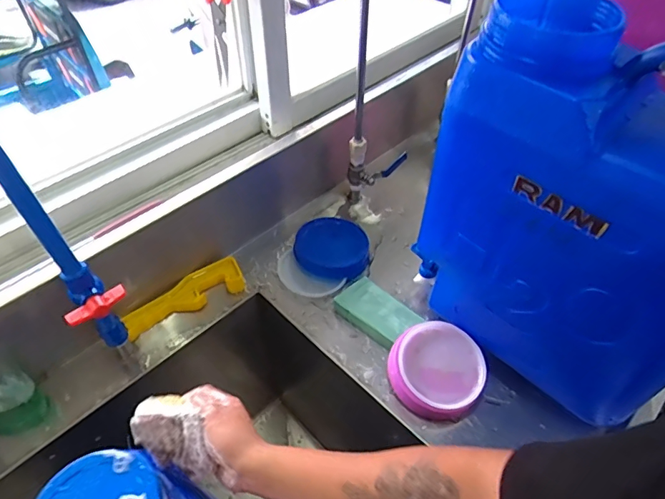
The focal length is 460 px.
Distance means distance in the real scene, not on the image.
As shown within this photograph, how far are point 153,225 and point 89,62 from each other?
1312 millimetres

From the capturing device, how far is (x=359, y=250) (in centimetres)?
73.0

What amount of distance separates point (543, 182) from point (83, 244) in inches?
21.36

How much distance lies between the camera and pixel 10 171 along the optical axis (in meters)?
0.414

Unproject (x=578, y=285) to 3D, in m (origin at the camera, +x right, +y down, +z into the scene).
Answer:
(0.238, 0.035, 0.448)

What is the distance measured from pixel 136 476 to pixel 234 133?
0.521m

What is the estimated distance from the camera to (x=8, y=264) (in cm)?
58.6

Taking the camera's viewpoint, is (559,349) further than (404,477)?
Yes

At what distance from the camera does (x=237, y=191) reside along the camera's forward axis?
75.6cm

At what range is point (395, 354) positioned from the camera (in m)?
0.605

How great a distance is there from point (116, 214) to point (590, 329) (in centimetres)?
63.8

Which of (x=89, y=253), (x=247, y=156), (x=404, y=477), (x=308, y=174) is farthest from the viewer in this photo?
(x=308, y=174)

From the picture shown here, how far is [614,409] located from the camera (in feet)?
1.717

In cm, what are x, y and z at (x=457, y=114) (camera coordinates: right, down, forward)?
(12.2, -13.2, 45.3)

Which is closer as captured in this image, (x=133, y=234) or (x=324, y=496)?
(x=324, y=496)

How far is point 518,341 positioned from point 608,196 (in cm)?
22.1

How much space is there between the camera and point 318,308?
701 millimetres

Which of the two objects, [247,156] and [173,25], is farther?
[173,25]

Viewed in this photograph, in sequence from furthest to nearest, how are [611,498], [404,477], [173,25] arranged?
[173,25]
[404,477]
[611,498]

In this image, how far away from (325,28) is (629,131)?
0.946 m

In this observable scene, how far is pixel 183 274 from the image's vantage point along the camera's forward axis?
716 millimetres

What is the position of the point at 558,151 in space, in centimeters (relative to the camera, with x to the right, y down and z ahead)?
(19.8, -8.6, 40.7)

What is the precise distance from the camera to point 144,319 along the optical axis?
25.98 inches
